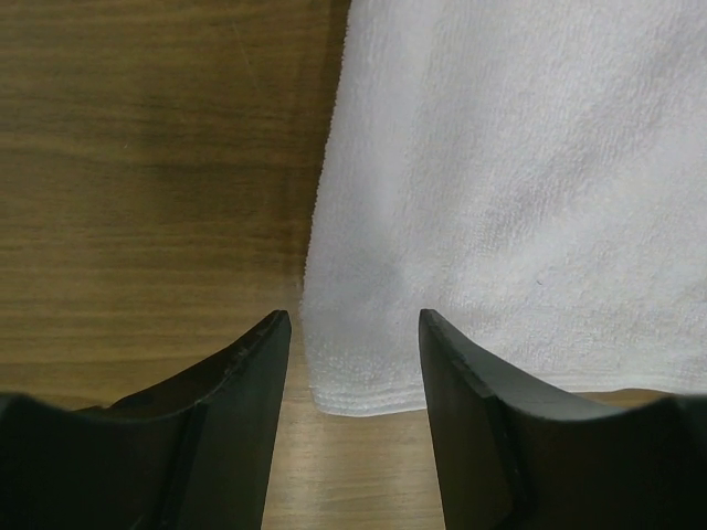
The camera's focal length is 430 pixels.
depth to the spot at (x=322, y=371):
18.9 centimetres
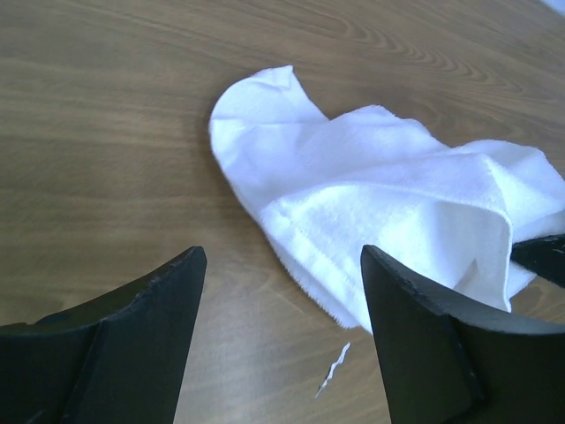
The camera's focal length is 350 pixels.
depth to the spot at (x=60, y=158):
18.5 centimetres
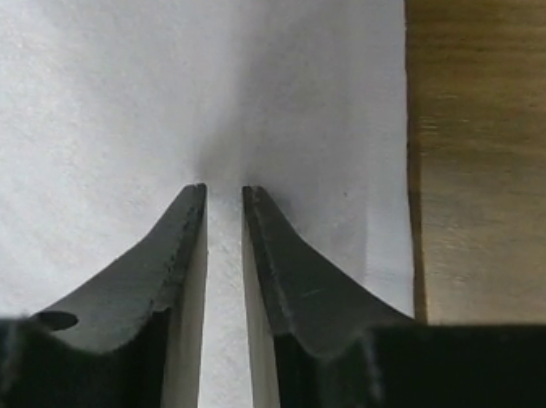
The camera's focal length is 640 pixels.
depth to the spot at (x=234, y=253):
17.5 centimetres
